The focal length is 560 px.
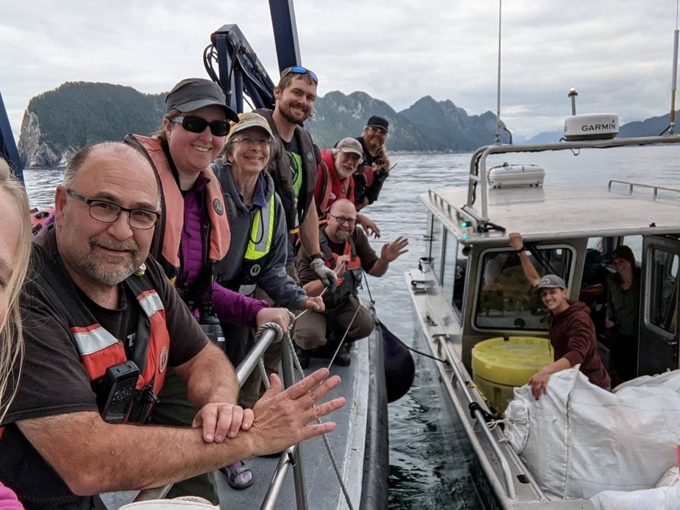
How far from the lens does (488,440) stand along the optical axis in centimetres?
369

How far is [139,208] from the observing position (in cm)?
171

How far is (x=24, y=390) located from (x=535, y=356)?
11.5 feet

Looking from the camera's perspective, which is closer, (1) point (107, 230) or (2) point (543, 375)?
(1) point (107, 230)

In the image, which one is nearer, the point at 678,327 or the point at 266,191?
the point at 266,191

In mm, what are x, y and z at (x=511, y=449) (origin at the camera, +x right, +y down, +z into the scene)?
(1065, 1201, 3365)

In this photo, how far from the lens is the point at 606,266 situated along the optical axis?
5056 millimetres

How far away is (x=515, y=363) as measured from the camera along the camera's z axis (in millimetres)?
3955

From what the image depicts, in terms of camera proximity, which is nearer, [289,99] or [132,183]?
[132,183]

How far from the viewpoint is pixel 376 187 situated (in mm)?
6650

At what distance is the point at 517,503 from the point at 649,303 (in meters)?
2.51

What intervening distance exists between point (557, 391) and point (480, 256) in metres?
1.35

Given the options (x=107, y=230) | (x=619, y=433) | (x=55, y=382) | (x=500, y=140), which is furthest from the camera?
(x=500, y=140)

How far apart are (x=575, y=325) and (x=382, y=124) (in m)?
3.28

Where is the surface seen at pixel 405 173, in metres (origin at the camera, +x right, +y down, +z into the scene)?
(5.96, -7.32, 49.77)

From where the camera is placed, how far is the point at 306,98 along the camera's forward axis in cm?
389

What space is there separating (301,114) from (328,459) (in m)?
2.27

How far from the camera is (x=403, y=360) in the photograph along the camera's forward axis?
18.6 ft

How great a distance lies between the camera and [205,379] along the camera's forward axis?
6.24 ft

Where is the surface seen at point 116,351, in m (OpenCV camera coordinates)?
(-0.63, 0.28, 1.62)

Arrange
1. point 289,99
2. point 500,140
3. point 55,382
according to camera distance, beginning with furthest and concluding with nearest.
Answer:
point 500,140, point 289,99, point 55,382

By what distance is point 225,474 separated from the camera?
2.93 m

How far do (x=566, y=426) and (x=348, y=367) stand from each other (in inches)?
72.9
